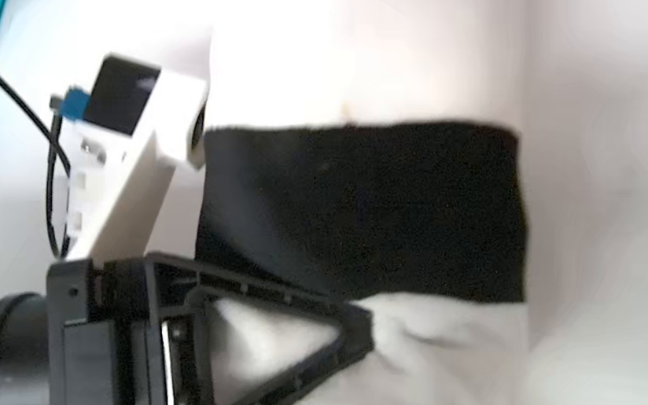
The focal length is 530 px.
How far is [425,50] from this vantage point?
192mm

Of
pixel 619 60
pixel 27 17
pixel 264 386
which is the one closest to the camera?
pixel 264 386

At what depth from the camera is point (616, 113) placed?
226mm

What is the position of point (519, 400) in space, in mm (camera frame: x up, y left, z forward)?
(-71, -73, 207)

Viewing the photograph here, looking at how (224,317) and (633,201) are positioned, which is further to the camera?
(633,201)

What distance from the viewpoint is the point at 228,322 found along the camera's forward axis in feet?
0.569

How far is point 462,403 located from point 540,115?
12.5cm

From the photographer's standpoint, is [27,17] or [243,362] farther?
[27,17]

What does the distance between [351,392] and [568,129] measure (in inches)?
5.50

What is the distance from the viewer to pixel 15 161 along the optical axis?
406 mm

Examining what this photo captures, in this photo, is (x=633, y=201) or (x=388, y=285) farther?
(x=633, y=201)

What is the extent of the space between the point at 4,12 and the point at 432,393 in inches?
20.51

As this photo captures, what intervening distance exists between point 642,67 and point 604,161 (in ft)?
0.131

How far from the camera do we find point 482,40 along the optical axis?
197mm

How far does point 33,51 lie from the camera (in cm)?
44.3

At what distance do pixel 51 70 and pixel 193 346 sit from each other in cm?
34.7

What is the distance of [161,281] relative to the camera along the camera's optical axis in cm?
16.6

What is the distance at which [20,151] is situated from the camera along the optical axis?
0.405 meters

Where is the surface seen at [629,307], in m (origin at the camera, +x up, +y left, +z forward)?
(-0.036, -0.110, 0.203)

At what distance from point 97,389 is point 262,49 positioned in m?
0.124

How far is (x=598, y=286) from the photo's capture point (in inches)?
8.21

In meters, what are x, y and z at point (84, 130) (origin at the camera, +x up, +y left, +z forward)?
(0.028, 0.100, 0.212)

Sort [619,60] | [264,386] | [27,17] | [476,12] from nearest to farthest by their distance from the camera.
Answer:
[264,386] < [476,12] < [619,60] < [27,17]
